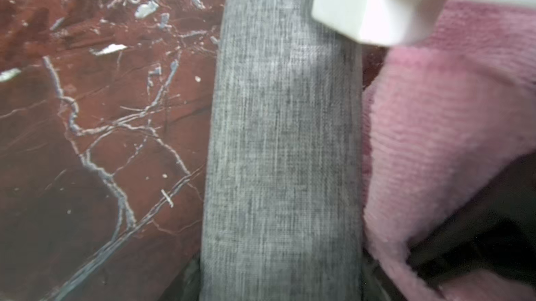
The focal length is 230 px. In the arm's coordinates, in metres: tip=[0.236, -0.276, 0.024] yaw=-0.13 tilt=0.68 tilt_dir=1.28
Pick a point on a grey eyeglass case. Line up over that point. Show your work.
Grey eyeglass case: pixel (281, 154)
Spot straight below the gripper: (279, 257)
Error right in the image ~ -0.001 m
Error up in the image ~ 0.038 m
Image right, in the arm's axes = (cos(yaw), sin(yaw)) = (cos(-0.13), sin(-0.13)) = (0.992, -0.130)
Image up, in the arm's axes = (-sin(yaw), cos(yaw)) = (0.130, 0.992)
Move = error right * image right + error up * image up = -0.001 * (0.992, -0.130) + 0.038 * (0.130, 0.992) = (0.004, 0.038) m
Goal = tip + move = (0.236, -0.276) + (0.004, 0.038) = (0.240, -0.238) m
Length of the move = sqrt(0.004**2 + 0.038**2) = 0.038 m
Lined up before the move (within 0.02 m)? 0.038 >= 0.02, so no
